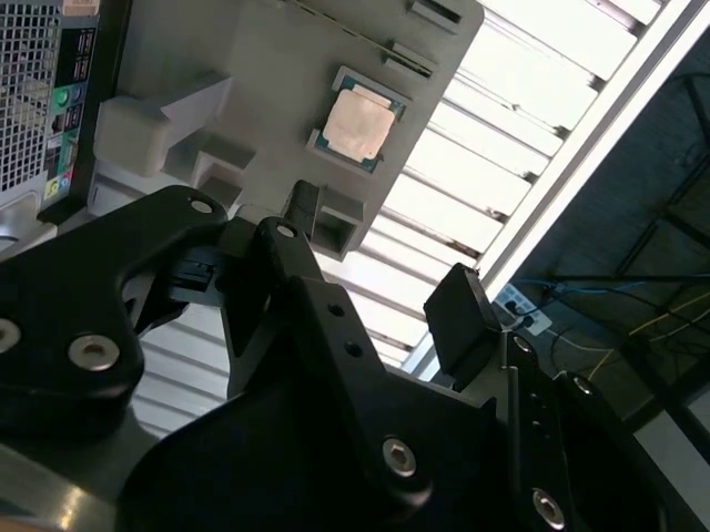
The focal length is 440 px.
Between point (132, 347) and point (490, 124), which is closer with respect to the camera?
point (132, 347)

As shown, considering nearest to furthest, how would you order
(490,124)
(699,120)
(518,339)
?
1. (518,339)
2. (490,124)
3. (699,120)

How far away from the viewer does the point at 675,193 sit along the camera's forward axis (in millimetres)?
1202

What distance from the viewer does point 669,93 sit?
1079mm

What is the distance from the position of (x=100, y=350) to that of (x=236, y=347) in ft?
0.14

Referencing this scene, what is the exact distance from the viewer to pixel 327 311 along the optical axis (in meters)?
0.08

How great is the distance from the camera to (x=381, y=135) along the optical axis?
0.32 metres

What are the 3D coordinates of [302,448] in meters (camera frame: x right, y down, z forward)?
(-0.008, 0.028, 0.066)

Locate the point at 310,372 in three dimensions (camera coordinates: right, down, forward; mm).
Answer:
(-7, 19, 76)

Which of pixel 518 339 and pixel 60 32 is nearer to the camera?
pixel 518 339

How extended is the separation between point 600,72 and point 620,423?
298 millimetres

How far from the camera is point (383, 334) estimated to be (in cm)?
43.1

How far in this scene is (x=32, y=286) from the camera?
6.4 cm

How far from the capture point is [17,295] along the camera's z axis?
62mm

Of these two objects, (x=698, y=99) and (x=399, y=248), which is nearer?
(x=399, y=248)

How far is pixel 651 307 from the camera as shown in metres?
1.37

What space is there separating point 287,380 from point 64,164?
329mm

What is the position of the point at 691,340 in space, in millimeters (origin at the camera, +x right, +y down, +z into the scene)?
(1124, 256, 1441)

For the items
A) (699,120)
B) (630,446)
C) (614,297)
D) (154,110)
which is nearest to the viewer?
(630,446)

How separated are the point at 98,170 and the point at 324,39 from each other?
21.1 cm

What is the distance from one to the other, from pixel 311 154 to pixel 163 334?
0.792ft

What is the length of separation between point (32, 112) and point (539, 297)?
4.407 ft

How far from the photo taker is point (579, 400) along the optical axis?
10.4 centimetres
